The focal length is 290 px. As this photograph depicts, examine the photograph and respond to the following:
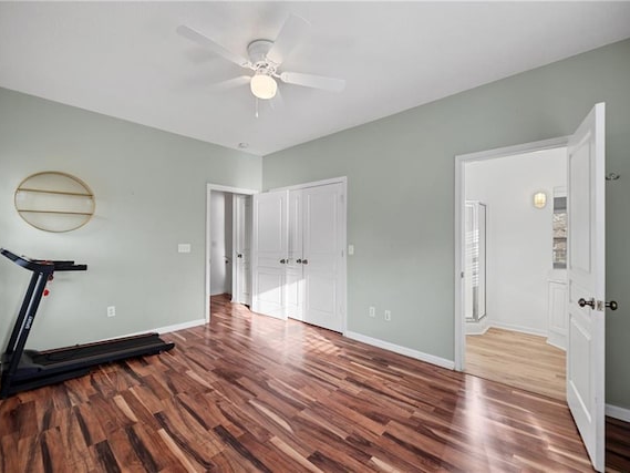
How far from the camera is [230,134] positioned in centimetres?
403

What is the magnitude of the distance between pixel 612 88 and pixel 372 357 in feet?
10.00

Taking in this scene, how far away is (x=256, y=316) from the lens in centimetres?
473

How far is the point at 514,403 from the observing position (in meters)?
2.30

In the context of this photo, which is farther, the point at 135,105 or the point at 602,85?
the point at 135,105

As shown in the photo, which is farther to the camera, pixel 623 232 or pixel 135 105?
pixel 135 105

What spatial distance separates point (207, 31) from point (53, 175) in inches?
94.8

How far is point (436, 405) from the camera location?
88.3 inches

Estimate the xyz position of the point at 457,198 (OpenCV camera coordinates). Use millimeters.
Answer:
(1412, -373, 2881)

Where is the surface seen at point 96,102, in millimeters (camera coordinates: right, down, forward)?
(-2355, -1444, 3073)

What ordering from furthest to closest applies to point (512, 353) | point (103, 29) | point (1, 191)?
point (512, 353) > point (1, 191) > point (103, 29)

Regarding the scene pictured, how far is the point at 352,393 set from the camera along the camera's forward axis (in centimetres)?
241

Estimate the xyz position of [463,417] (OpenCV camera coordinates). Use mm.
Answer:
(1076, 1313, 2114)

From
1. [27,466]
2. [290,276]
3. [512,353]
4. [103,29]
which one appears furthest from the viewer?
[290,276]

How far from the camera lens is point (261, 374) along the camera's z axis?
272 centimetres

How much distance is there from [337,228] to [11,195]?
11.5 feet

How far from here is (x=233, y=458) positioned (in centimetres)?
170

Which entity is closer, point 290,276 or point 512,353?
point 512,353

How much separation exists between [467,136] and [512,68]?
2.00 ft

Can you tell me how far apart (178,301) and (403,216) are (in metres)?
3.21

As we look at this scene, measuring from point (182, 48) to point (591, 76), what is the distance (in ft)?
10.3

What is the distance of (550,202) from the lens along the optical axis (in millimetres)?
3895

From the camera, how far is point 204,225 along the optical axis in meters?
4.28
